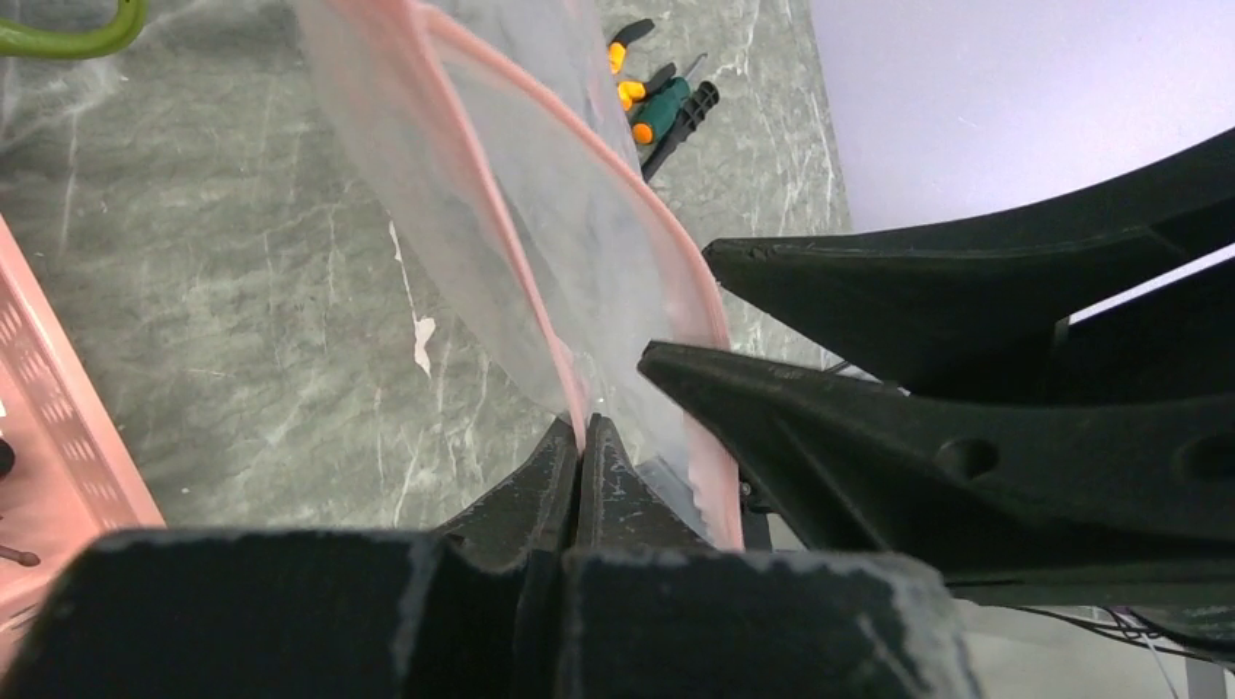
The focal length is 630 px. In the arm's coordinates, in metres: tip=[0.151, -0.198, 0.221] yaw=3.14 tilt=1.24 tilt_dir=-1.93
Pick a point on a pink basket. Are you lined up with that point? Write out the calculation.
Pink basket: pixel (75, 495)
Spot straight below the gripper: (279, 450)
Gap right in the picture ≈ -0.072 m
Gap up in the picture ≈ -0.020 m
Picture right, in the arm's axes = (cos(yaw), sin(yaw)) = (cos(3.14), sin(3.14)) = (-1.000, 0.002)
Picture up, in the arm's axes = (-sin(yaw), cos(yaw)) = (-0.002, -1.000)
Move = gap right · picture right + gap up · picture up = -0.072 · (-1.000, 0.002) + (-0.020) · (-0.002, -1.000) = (0.072, 0.020) m
Target = tip + move = (0.151, -0.198) + (0.072, 0.020) = (0.223, -0.178) m
Length of the move = √(0.072² + 0.020²) = 0.075 m
Lined up (within 0.02 m)? 0.075 ≥ 0.02, so no
